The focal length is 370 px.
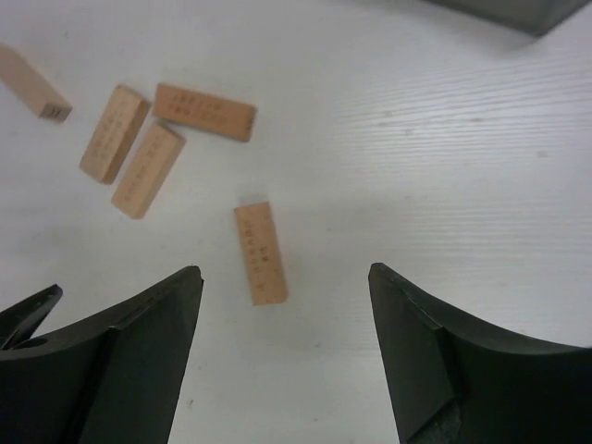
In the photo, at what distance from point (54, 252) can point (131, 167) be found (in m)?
0.120

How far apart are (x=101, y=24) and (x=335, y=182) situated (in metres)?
0.221

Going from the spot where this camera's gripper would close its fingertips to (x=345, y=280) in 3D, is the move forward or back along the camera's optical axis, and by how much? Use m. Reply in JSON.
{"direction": "forward", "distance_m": 0.120}

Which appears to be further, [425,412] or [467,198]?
[467,198]

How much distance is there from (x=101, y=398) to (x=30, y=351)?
0.055ft

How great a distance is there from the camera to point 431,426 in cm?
8.2

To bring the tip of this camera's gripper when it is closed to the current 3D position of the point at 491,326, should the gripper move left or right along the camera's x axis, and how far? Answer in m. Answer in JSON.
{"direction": "right", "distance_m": 0.049}

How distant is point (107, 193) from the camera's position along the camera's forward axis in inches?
11.89

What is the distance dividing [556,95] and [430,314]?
21.3 cm

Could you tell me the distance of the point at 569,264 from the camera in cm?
23.6

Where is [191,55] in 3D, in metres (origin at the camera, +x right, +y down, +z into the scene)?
(-0.079, -0.127, 0.271)

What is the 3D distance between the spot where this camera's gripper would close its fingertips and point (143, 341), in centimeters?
6.6

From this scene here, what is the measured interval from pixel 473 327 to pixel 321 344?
21.2 centimetres

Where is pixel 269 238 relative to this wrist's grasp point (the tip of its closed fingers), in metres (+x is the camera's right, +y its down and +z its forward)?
(-0.015, -0.010, 0.114)

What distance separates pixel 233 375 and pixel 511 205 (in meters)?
0.244

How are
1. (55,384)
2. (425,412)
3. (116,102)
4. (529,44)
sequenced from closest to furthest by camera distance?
(55,384) → (425,412) → (529,44) → (116,102)

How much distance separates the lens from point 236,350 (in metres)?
0.296

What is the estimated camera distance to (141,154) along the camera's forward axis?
27.5 centimetres

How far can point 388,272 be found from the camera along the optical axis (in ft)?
0.419

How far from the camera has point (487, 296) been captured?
0.818 ft

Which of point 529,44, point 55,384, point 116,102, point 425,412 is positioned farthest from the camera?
point 116,102

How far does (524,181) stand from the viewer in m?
0.235

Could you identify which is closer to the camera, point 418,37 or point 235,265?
point 418,37

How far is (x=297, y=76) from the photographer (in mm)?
257

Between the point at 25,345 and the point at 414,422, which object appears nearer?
the point at 25,345

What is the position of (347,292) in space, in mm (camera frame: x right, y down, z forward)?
(37, 50, 270)

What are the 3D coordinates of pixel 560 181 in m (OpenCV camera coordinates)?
(0.167, -0.027, 0.231)
